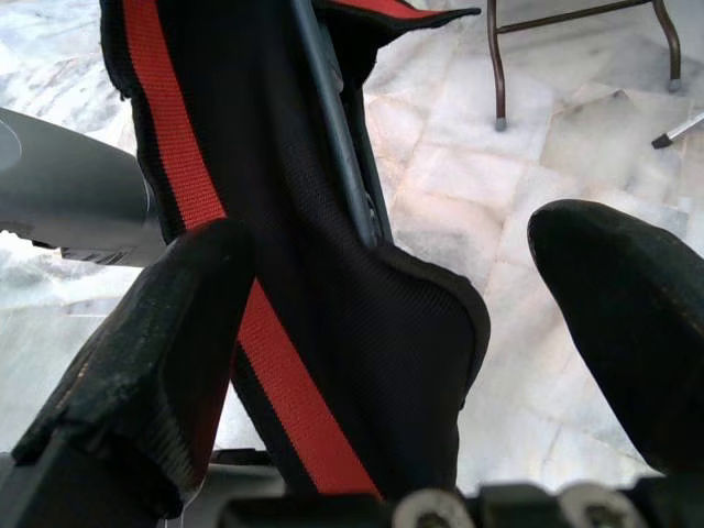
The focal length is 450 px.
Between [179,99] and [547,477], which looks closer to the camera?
[179,99]

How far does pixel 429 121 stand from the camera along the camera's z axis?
108.5cm

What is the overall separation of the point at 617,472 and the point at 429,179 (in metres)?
0.655

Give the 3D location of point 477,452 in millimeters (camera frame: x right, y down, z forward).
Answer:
(215, 330, 754)

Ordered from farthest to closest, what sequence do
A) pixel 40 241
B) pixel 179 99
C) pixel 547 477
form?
pixel 547 477 → pixel 40 241 → pixel 179 99

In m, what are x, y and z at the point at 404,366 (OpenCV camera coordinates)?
(0.013, 0.026, 0.108)

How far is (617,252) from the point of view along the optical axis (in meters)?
0.075

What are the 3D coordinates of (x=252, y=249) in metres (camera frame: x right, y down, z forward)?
(-0.020, -0.002, 0.092)

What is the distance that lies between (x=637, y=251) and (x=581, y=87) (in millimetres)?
1229

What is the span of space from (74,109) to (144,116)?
1.344 meters

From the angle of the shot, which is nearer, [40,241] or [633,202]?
[40,241]

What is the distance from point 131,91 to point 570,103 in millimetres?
1185

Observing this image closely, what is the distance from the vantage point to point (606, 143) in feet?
3.345

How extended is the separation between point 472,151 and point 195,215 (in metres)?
1.015

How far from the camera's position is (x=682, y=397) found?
62mm

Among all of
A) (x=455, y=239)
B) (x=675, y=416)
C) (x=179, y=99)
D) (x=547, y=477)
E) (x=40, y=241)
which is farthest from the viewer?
(x=455, y=239)

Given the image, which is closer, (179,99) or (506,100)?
(179,99)

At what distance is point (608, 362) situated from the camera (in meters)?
0.077

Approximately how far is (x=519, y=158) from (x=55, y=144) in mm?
954

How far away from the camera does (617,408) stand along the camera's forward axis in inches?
3.01

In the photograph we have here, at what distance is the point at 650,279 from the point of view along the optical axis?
0.067 meters

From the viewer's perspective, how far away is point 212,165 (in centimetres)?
11.0

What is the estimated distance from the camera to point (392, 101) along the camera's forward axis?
1123mm
